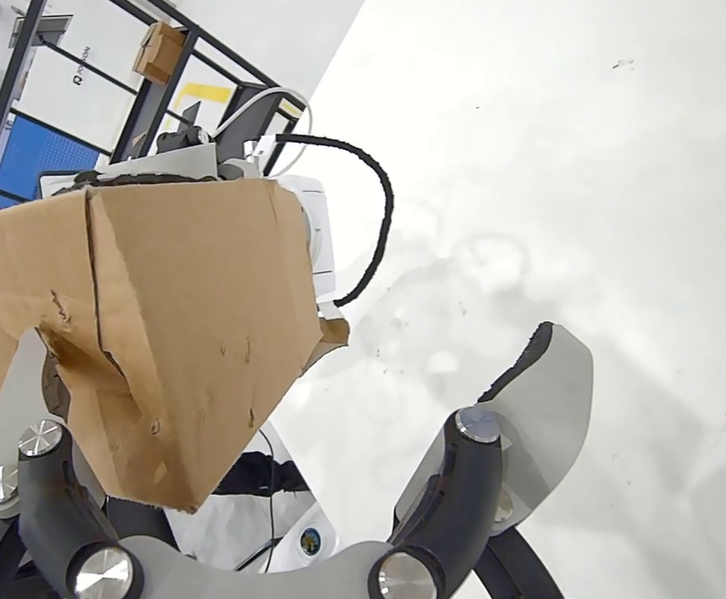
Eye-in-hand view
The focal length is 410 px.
Input: In terms of distance to the camera, which is greater: the point at 458,87 or the point at 552,121?
Output: The more distant is the point at 458,87.
Input: Give the 3D distance separating the point at 30,373 and the point at 471,297.
Output: I get 338 mm.
Input: Find the depth of the point at 400,156.
Output: Close to 476 mm.
